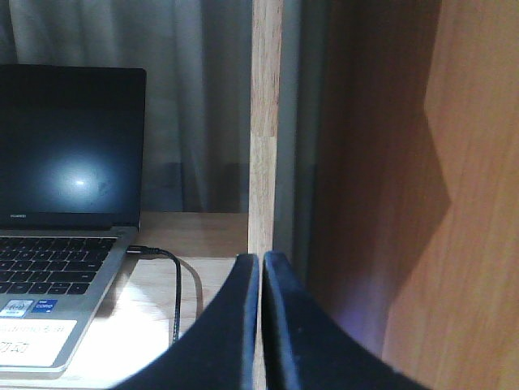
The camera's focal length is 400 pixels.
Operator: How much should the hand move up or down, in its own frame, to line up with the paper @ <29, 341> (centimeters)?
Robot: Down by 18 cm
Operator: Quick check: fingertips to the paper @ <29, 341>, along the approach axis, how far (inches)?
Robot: 7 in
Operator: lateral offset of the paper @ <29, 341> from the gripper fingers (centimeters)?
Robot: Left by 19 cm
